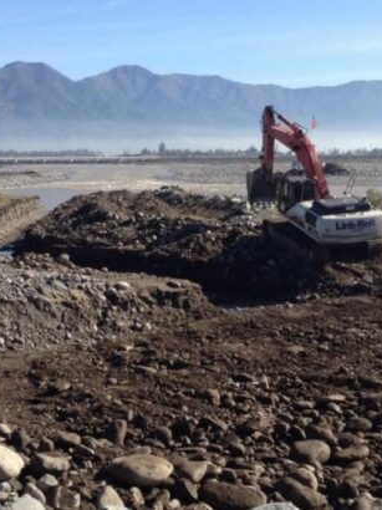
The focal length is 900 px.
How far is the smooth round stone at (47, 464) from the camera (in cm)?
843.8
